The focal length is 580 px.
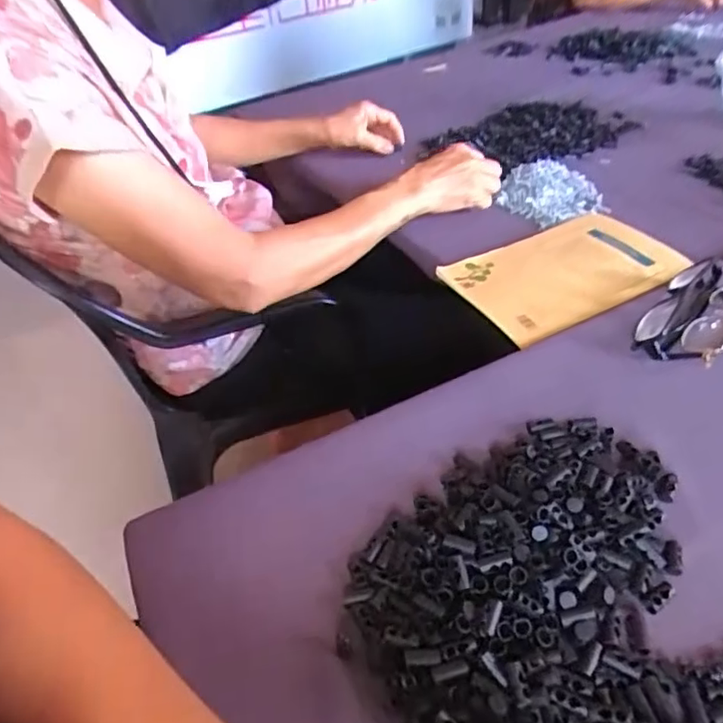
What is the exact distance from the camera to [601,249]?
1.953 ft

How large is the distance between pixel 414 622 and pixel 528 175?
0.603m

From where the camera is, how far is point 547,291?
54.7cm

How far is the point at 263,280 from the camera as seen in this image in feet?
1.857

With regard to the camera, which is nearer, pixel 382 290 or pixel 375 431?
pixel 375 431

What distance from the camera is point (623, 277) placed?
563 mm

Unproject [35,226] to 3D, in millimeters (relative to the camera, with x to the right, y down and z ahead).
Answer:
(-326, -135, 583)

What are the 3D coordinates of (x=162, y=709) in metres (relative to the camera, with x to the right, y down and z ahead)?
(-0.079, 0.138, 0.233)

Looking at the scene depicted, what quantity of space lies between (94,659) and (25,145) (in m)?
0.393

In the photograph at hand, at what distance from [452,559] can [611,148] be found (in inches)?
28.43

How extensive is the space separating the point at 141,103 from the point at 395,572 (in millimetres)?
557

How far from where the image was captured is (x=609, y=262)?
22.87 inches

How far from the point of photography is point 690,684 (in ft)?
0.936

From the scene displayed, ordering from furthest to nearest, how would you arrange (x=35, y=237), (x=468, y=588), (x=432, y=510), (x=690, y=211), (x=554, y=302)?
(x=690, y=211), (x=35, y=237), (x=554, y=302), (x=432, y=510), (x=468, y=588)

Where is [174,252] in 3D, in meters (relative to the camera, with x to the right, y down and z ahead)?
(-0.167, -0.097, 0.520)

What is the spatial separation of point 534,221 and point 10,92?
53.3 centimetres

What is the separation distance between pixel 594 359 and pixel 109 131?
1.489 feet

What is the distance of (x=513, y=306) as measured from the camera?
0.544m

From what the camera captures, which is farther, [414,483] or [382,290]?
[382,290]

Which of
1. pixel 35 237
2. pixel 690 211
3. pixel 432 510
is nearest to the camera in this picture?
pixel 432 510

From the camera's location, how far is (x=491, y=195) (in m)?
0.718

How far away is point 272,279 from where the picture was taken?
1.877 ft

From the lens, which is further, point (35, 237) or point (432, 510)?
point (35, 237)
